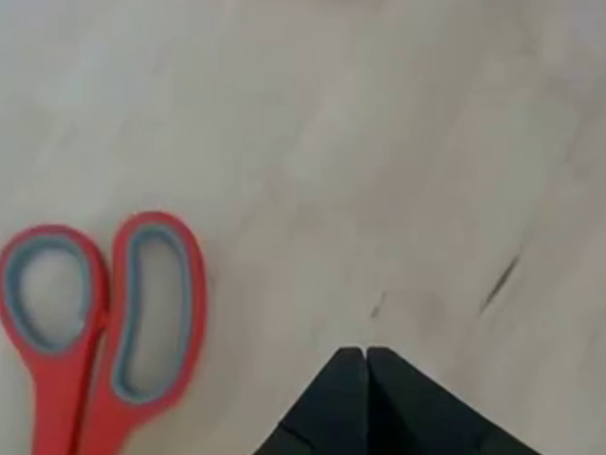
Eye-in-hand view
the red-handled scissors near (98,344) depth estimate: 22.3 centimetres
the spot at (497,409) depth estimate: 23.5 centimetres
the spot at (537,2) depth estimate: 27.7 centimetres
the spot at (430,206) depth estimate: 24.9 centimetres
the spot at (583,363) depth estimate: 24.3 centimetres
